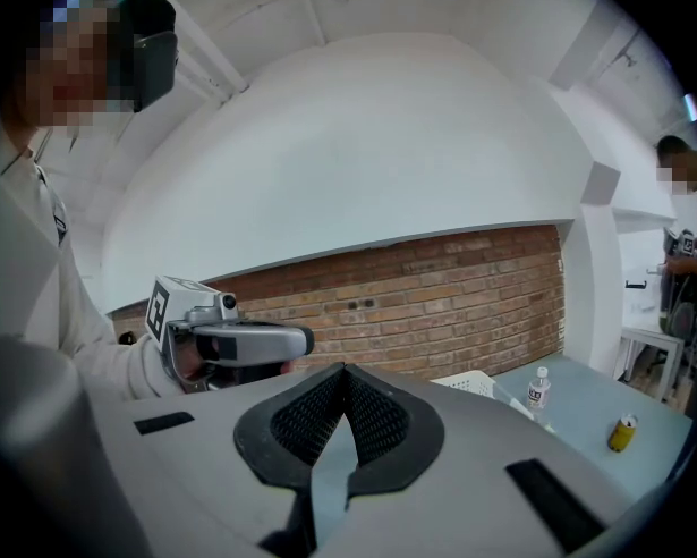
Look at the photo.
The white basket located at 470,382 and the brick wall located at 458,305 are 339 millimetres apart.
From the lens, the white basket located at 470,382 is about 418 millimetres away.
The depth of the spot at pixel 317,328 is 775 millimetres.
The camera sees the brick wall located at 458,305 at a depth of 668 millimetres.
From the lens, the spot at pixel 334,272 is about 763 millimetres away.
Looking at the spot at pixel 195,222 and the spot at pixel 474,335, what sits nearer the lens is the spot at pixel 474,335.
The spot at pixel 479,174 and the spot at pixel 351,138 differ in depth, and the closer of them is the spot at pixel 479,174.
